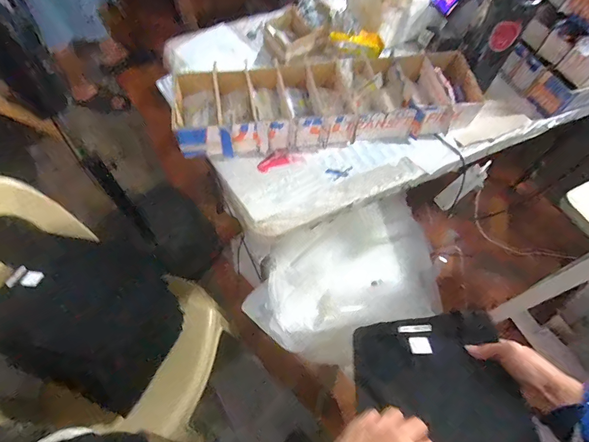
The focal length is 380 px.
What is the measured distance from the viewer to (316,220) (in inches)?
28.47

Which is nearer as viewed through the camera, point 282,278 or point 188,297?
point 188,297

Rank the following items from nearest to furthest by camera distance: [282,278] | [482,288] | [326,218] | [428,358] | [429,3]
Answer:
[428,358] → [326,218] → [429,3] → [282,278] → [482,288]

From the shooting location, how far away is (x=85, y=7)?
1603 mm

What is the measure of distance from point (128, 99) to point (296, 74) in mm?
1433

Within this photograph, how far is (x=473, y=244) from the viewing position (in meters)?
1.594

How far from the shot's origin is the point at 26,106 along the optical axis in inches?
60.64

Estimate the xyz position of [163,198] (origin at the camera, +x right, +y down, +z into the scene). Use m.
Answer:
(-0.605, -0.105, 1.739)

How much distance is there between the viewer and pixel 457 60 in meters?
0.822

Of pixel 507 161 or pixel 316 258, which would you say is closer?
pixel 316 258

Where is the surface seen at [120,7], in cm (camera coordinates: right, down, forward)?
(-80.9, -98.9, 174.1)

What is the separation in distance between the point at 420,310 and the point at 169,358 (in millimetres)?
704

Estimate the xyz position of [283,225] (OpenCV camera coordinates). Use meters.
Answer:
(-0.020, 0.008, 0.695)

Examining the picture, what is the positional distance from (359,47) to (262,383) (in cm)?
109.2

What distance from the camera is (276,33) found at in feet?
2.868

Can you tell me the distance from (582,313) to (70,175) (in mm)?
1960

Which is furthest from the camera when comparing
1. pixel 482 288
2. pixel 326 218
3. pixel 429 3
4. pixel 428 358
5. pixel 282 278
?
pixel 482 288

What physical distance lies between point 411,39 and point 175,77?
1.942 feet

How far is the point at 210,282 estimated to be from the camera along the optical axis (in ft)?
4.732

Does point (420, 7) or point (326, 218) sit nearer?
point (326, 218)

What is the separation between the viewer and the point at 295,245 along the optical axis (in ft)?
3.586

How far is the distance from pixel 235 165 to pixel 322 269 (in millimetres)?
484

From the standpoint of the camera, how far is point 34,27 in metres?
1.494
